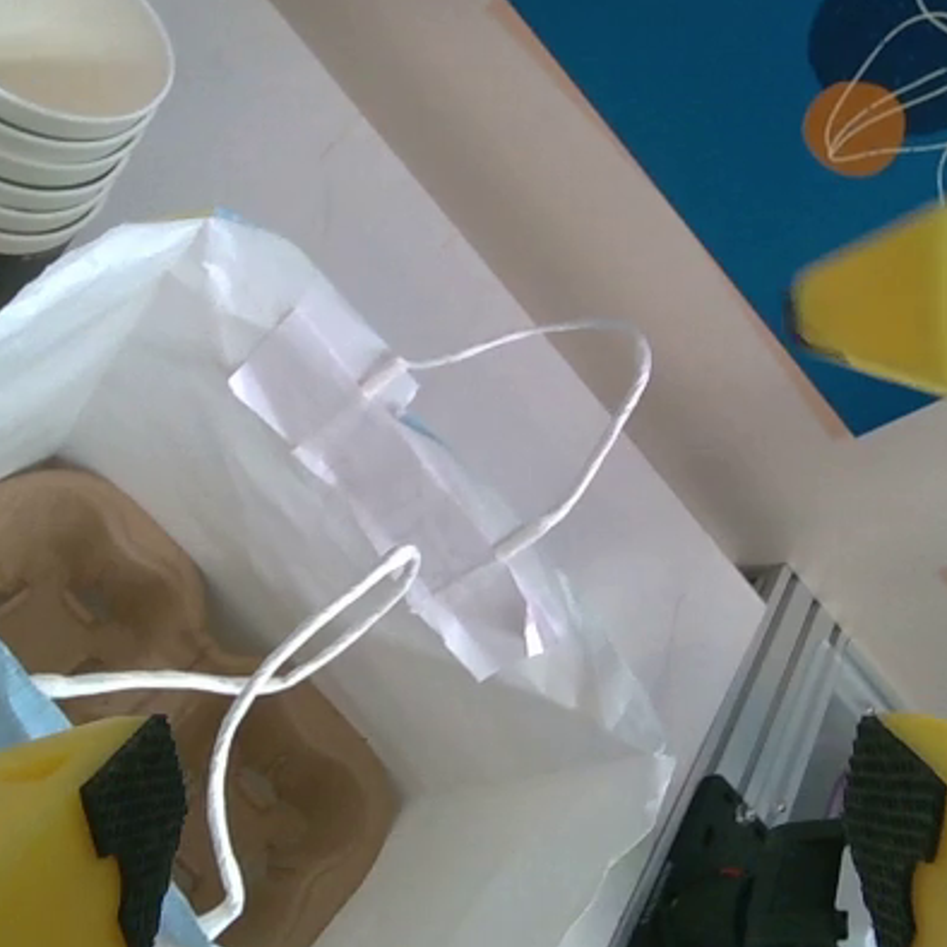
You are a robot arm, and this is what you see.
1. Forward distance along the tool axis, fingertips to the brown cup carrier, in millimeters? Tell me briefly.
265 millimeters.
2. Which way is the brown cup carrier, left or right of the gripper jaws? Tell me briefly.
I'm going with left.
